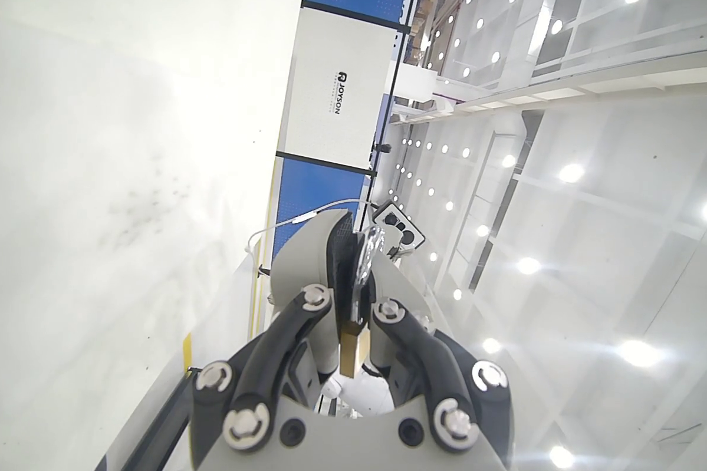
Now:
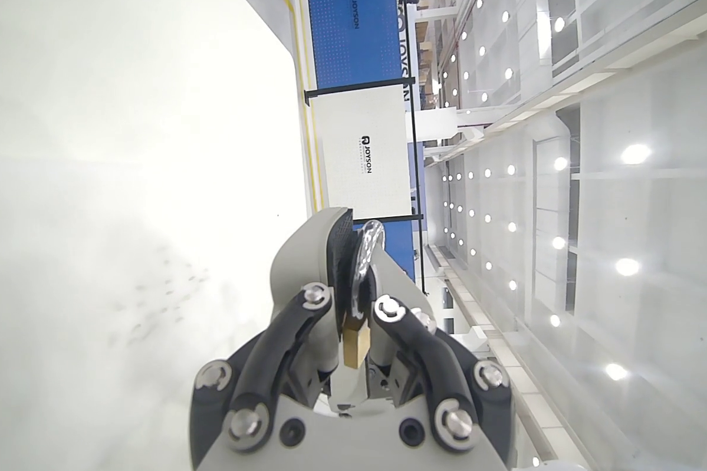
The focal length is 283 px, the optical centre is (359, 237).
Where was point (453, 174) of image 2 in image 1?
[413, 139]
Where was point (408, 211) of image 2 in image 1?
[364, 165]
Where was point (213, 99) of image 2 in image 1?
[229, 0]
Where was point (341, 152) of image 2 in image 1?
[313, 81]
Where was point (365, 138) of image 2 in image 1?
[342, 75]
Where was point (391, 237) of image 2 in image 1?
[340, 185]
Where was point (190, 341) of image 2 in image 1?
[163, 253]
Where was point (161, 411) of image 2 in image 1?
[131, 315]
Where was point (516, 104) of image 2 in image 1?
[492, 90]
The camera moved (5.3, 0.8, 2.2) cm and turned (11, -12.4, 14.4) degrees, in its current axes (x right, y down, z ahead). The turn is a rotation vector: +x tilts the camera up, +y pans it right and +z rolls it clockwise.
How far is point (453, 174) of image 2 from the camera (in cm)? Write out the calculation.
Match in image 1: (413, 139)
Lens distortion: small
With the camera's turn undone = (413, 139) rotated by (-11, 12.4, -14.4) degrees = (455, 175)
Disparity in x = 455 - 453 = 2 px, too small to triangulate
Estimated depth ~ 663.6 cm
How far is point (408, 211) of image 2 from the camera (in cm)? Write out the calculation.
Match in image 1: (364, 165)
Lens distortion: small
With the camera's turn undone = (364, 165) rotated by (-11, 12.4, -14.4) degrees = (414, 213)
Disparity in x = 414 - 408 = 6 px, too small to triangulate
Estimated depth ~ 285.9 cm
